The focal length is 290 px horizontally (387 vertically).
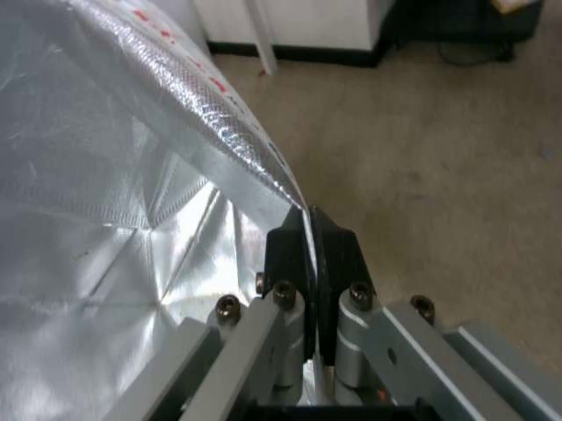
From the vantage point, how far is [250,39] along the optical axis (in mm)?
1299

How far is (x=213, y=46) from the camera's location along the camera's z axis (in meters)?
1.476

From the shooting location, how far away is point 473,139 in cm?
72.8

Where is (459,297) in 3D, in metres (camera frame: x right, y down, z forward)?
(0.351, 0.127, 0.558)

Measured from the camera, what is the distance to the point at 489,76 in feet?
2.650

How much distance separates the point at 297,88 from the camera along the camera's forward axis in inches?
43.52

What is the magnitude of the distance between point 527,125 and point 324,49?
0.667m

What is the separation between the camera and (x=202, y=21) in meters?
1.407

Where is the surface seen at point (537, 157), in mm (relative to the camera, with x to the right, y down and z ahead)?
(587, -94, 647)

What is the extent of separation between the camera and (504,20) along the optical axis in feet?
2.591

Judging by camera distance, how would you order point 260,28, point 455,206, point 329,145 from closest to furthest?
1. point 455,206
2. point 329,145
3. point 260,28

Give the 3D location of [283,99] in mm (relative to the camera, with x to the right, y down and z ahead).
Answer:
(2, -330, 1105)

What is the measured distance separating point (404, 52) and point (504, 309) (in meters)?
0.726

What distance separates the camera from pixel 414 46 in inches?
38.61

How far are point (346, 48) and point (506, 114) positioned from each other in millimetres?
524

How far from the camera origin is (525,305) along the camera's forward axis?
1.688ft

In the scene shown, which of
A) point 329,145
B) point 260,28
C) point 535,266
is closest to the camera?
point 535,266

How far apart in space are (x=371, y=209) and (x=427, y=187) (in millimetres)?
141

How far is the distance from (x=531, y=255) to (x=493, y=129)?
0.937 ft

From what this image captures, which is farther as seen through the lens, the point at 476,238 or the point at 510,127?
the point at 510,127

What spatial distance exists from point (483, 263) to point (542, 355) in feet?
0.479

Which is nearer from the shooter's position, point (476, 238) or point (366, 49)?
point (476, 238)

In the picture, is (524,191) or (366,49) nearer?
(524,191)
